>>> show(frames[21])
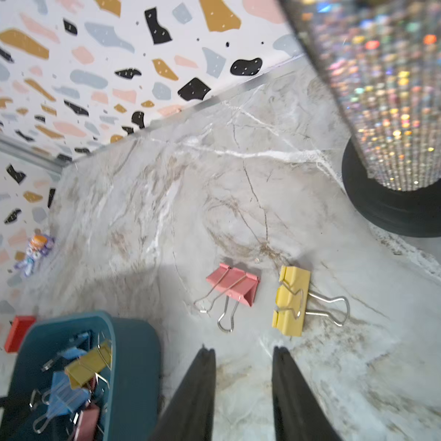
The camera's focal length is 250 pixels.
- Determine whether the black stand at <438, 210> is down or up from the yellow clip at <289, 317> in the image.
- up
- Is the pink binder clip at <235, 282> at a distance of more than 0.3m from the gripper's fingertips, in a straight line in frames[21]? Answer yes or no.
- no
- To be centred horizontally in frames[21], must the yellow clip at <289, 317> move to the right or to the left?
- left
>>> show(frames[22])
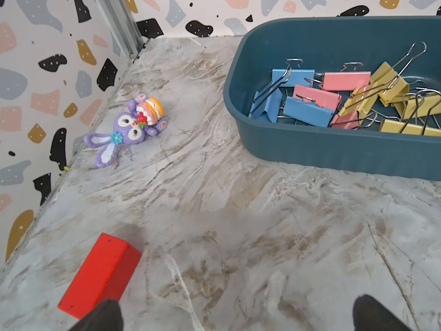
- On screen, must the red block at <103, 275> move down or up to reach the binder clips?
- up
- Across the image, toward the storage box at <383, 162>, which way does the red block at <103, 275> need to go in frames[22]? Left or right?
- right
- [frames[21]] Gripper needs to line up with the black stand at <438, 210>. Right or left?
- right
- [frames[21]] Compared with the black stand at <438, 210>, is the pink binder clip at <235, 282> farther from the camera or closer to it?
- farther
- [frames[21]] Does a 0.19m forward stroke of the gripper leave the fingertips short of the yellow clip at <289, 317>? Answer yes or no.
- no
